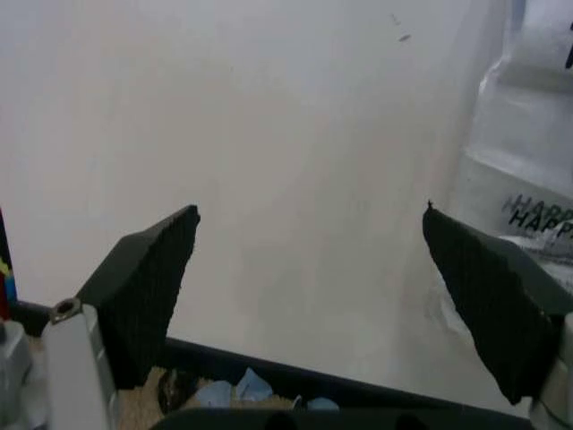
1. What's the distance to the spot at (48, 203) from the camera position?
The depth is 41.6 cm.
2. How much distance separates the camera from the spot at (551, 306)?
Somewhere near 7.2 cm.
3. For this image, determine the depth of the spot at (167, 207).
40.6 cm from the camera.
4. Tell me: the spot at (252, 246) or the spot at (497, 107), which is nearer the camera?
It's the spot at (497, 107).
